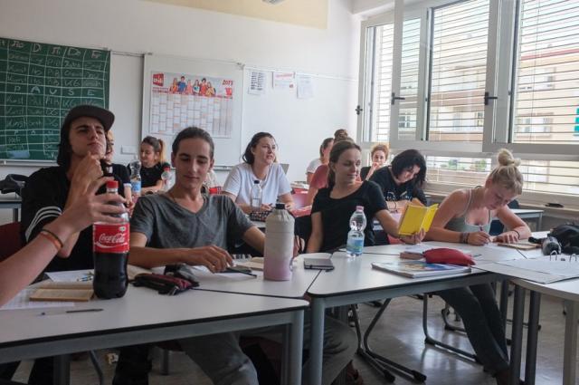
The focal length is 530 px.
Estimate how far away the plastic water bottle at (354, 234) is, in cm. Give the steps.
Edge pixels: (360, 205), (353, 256)
Actual span: about 22.0 cm
Apparent span = sqrt((360 - 353)^2 + (256 - 205)^2) = 51 px
Distance from the camera = focal length * actual span / apparent span = 530 * 22.0 / 51 = 228.6 cm
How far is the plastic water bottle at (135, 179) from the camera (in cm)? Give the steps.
Edge pixels: (133, 161), (136, 200)
Actual span: about 34.3 cm
Apparent span = sqrt((136 - 133)^2 + (200 - 161)^2) = 39 px
Distance from the camera = focal length * actual span / apparent span = 530 * 34.3 / 39 = 466.1 cm
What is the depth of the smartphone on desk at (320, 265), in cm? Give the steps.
Edge pixels: (303, 263), (333, 265)
Actual span: about 11.3 cm
Apparent span = sqrt((333 - 303)^2 + (265 - 263)^2) = 30 px
Distance from the camera = focal length * actual span / apparent span = 530 * 11.3 / 30 = 199.6 cm
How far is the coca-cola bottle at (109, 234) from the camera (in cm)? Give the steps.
Edge pixels: (111, 180), (111, 298)
Actual span: about 31.8 cm
Apparent span = 298 - 180 = 118 px
Distance from the camera = focal length * actual span / apparent span = 530 * 31.8 / 118 = 142.8 cm
